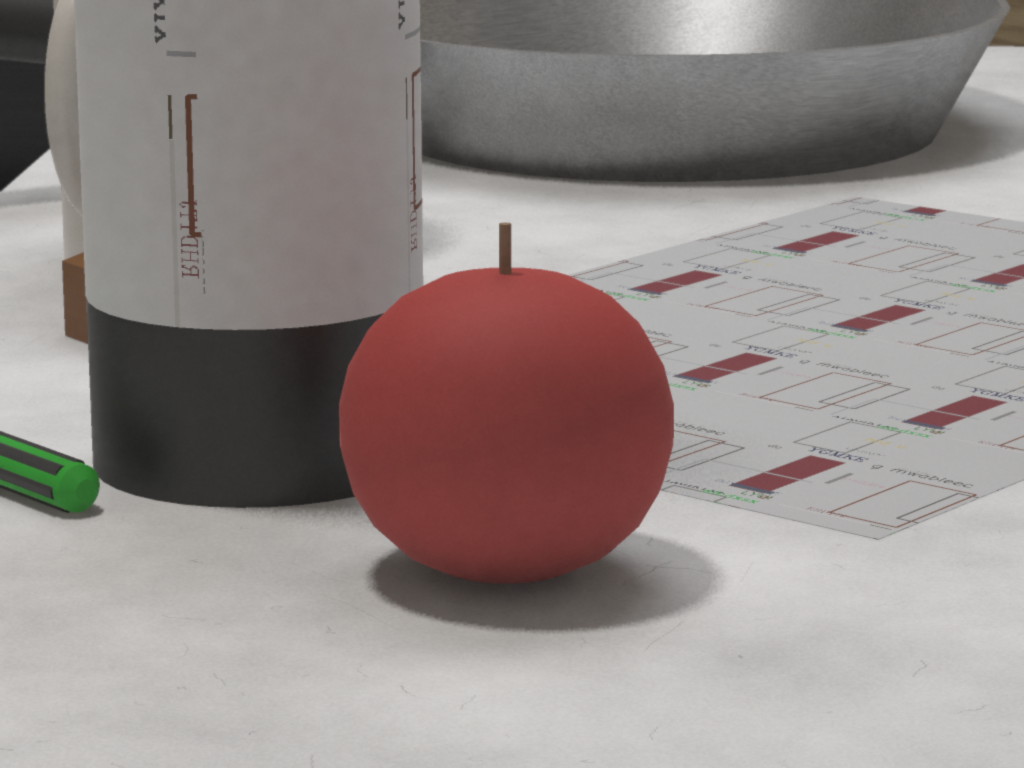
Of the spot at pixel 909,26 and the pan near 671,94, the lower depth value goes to the pan near 671,94.
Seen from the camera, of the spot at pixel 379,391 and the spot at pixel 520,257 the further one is the spot at pixel 520,257.
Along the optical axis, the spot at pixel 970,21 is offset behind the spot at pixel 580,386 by 53.2 centimeters.
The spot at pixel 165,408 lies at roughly 71.5 centimeters from the camera.
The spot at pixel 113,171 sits 71.0 centimeters from the camera.
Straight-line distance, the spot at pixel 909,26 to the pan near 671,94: 19.1 centimeters.
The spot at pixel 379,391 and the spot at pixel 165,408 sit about 8.8 centimeters from each other.
